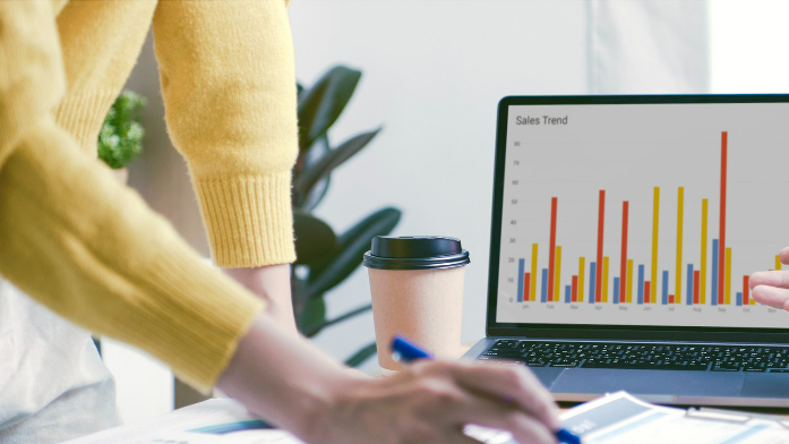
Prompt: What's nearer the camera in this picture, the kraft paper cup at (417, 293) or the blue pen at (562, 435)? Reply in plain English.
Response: That would be the blue pen.

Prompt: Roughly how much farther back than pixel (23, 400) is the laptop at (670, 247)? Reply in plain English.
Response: by 7.3 inches

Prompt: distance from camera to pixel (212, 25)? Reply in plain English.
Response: Roughly 30.6 inches.

